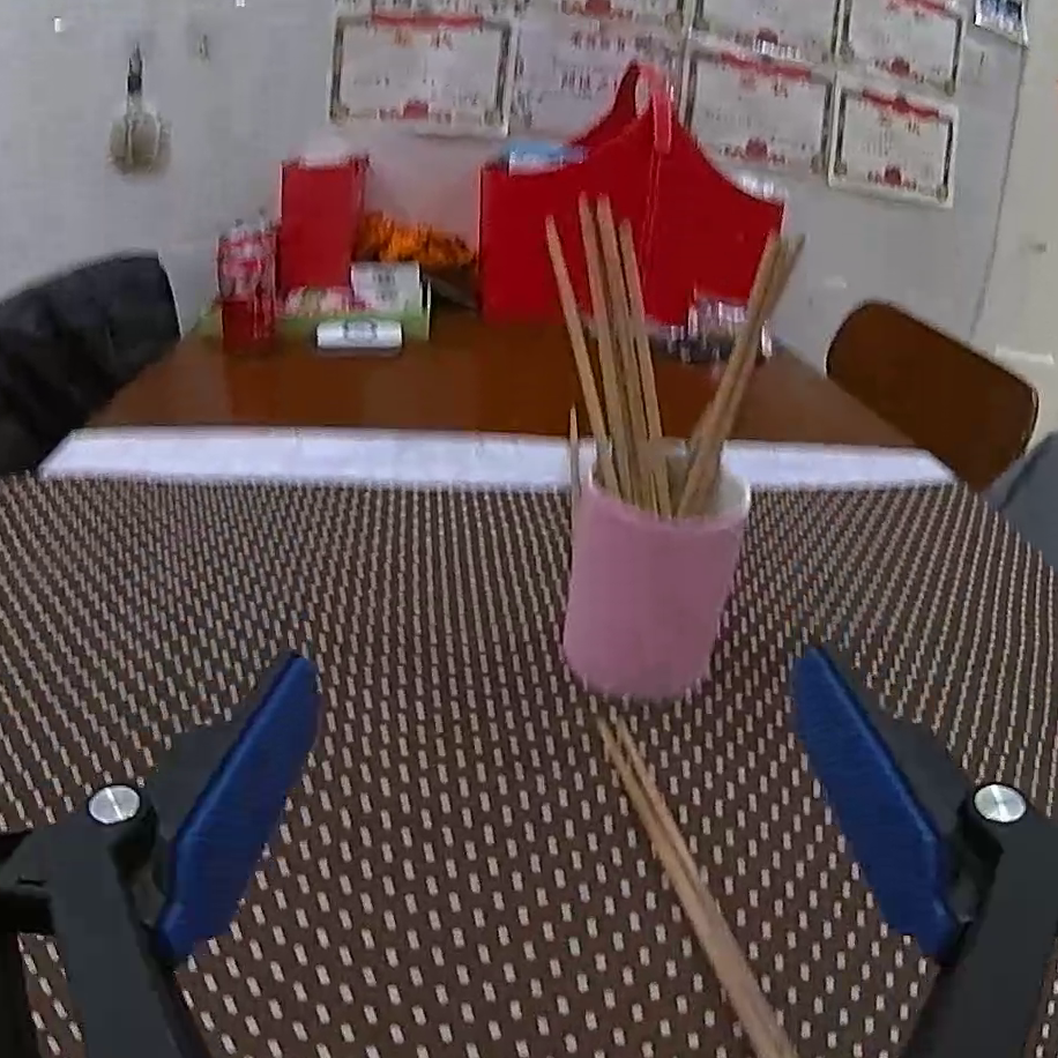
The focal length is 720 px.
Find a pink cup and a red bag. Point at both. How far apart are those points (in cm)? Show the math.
Pink cup: at (652, 581), depth ≈ 31.8 cm
Red bag: at (697, 231), depth ≈ 90.7 cm
Gap in the image plane ≈ 40.1 cm
Depth gap = 90.7 - 31.8 = 58.9 cm
Distance = √(gap in the image plane² + depth gap²) = √(40.1² + 58.9²) = 71.3 cm
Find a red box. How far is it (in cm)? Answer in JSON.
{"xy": [325, 200], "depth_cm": 87.0}
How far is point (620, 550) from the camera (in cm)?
31.8
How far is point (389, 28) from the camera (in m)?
0.891
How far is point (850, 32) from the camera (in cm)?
97.4
